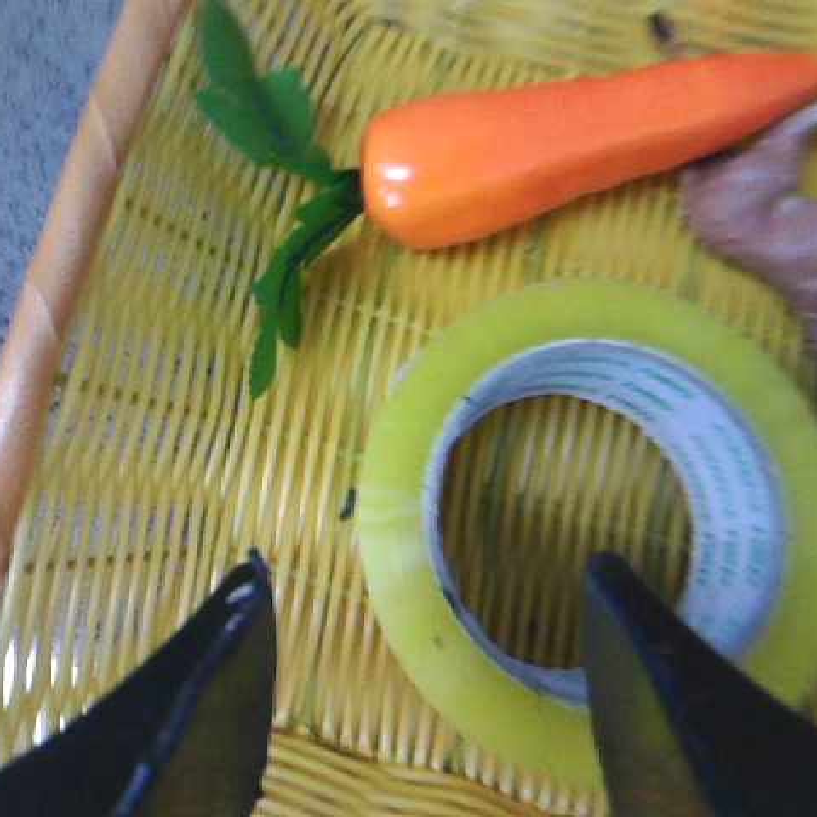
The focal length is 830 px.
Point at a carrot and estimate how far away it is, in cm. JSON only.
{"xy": [462, 165], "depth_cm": 22.9}
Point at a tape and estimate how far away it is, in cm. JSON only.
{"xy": [768, 586], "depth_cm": 18.9}
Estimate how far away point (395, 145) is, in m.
0.227
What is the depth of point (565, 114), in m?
0.233
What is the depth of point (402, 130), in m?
0.228
